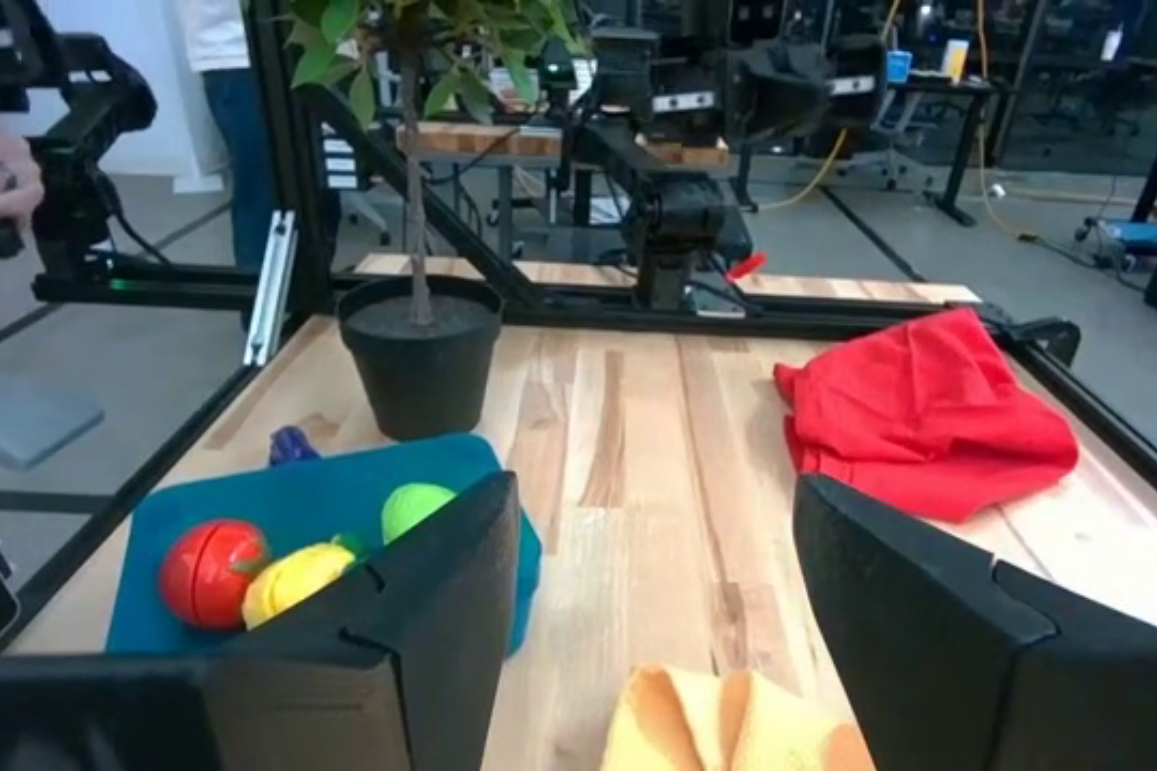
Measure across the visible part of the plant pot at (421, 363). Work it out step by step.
Physical span ≈ 9.5 cm
Edges: (354, 358), (491, 358)
Span in the image = 491 - 354 = 137 px
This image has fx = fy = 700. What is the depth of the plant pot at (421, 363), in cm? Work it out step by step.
Distance = focal length * physical span / span in the image = 700 * 9.5 / 137 = 48.5 cm
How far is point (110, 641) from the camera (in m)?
0.285
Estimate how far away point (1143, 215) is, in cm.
379.4
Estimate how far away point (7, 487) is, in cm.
173.7
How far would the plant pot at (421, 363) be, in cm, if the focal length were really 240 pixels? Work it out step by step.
Distance = focal length * physical span / span in the image = 240 * 9.5 / 137 = 16.6 cm
